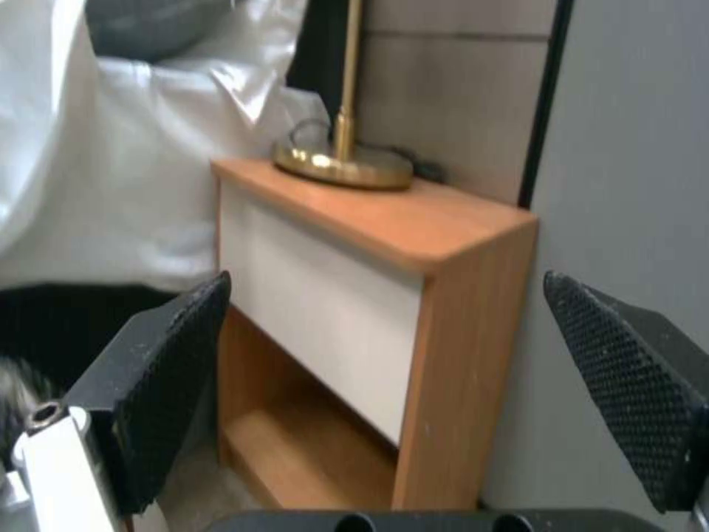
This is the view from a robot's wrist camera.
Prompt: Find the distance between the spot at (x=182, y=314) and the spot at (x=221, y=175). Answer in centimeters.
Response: ~43.1 cm

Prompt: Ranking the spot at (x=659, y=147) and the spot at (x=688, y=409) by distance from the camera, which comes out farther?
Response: the spot at (x=659, y=147)

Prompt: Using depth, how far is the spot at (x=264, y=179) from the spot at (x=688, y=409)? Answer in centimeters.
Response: ~44.4 cm

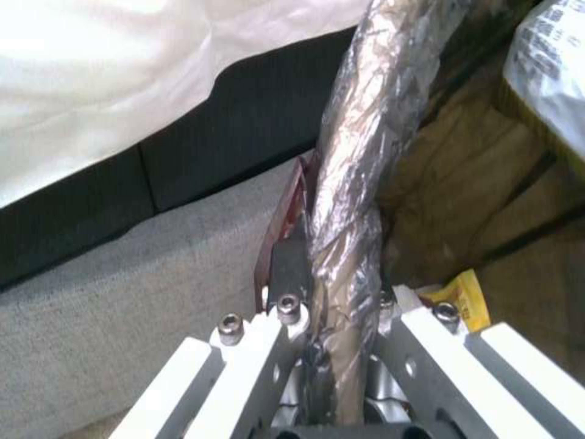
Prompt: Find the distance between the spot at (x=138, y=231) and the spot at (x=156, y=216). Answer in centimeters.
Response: ~1.9 cm

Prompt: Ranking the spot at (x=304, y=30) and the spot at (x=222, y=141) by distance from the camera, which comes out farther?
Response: the spot at (x=222, y=141)

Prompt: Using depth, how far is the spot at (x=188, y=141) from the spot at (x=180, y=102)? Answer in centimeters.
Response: ~8.2 cm

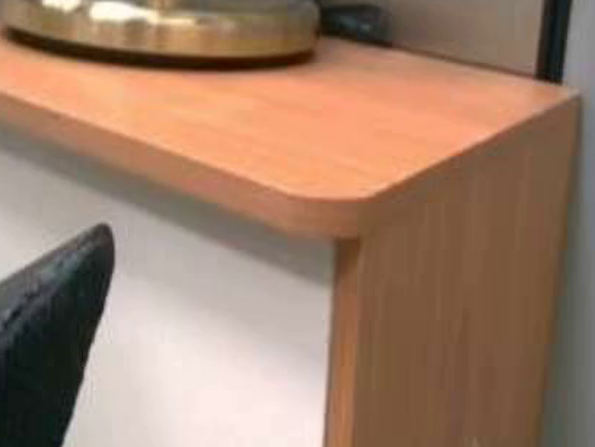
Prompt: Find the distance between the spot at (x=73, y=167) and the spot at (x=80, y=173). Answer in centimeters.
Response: ~0.5 cm

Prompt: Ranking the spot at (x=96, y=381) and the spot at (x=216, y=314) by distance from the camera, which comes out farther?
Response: the spot at (x=96, y=381)

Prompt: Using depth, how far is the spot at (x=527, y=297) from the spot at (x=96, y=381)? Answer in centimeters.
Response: ~25.8 cm

